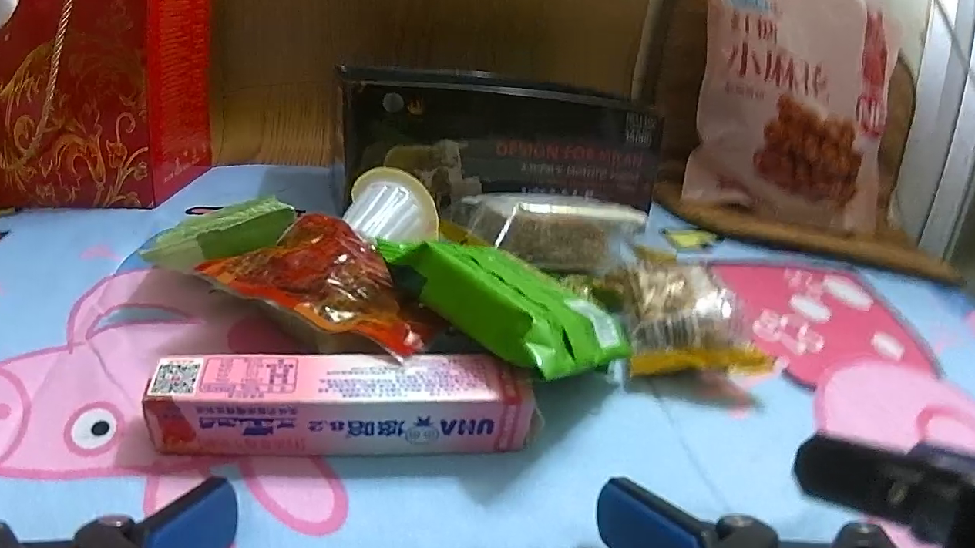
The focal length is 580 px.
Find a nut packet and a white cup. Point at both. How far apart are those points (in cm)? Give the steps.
Nut packet: pixel (681, 307), depth ~ 21.2 cm
White cup: pixel (392, 200), depth ~ 26.2 cm
Gap in the image plane ~ 12.9 cm
Depth gap = 26.2 - 21.2 = 5.0 cm
Total distance = sqrt(gap in the image plane**2 + depth gap**2) = sqrt(12.9**2 + 5.0**2) = 13.8 cm
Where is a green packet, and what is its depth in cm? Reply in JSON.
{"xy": [512, 300], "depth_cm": 17.0}
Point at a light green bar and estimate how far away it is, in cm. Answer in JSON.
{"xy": [223, 226], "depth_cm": 21.9}
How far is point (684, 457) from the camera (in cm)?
18.0
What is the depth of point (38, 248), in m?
0.28
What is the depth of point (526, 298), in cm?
17.9
